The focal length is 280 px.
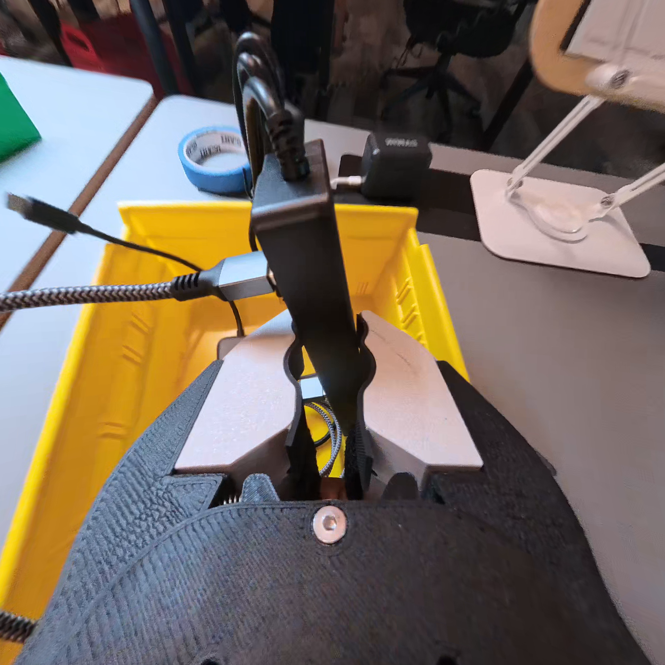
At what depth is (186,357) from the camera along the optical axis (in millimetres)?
250

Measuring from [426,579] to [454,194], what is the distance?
17.48 inches

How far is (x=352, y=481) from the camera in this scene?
17.9cm

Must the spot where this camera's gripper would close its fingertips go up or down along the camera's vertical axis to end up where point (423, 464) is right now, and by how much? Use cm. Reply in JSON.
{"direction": "down", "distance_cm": 3.9}

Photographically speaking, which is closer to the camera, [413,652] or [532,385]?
[413,652]

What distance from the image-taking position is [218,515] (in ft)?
0.17

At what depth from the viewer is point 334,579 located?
0.141 ft

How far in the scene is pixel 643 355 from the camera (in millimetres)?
305

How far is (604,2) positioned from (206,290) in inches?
13.45

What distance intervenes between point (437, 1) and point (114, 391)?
194.9 centimetres

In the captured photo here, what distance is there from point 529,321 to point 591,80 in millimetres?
210

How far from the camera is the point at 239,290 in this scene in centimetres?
10.4

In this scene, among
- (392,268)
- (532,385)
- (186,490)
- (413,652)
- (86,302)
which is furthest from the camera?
(532,385)

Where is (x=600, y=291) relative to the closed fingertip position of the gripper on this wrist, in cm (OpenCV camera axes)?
(32.6, -4.0, 19.5)

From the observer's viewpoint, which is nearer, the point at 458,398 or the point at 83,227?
the point at 458,398

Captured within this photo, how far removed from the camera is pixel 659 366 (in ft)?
0.98

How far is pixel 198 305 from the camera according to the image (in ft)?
0.89

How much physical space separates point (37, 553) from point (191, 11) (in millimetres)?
2350

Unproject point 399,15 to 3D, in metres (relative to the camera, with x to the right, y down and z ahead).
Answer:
(0.574, -2.700, 2.378)

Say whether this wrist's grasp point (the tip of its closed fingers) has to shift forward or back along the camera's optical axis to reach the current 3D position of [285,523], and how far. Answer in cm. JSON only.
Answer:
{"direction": "back", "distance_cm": 9.4}

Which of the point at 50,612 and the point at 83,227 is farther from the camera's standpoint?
the point at 83,227

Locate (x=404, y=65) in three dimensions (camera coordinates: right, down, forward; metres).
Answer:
(0.521, -1.932, 2.022)

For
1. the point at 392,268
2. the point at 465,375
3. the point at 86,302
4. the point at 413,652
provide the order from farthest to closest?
1. the point at 392,268
2. the point at 465,375
3. the point at 86,302
4. the point at 413,652

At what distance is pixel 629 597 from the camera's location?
0.21 m

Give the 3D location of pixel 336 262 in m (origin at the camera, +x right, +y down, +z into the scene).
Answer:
(0.001, -0.021, 0.083)

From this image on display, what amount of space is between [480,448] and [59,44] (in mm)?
2476

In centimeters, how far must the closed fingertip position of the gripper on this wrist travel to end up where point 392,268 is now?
12.4
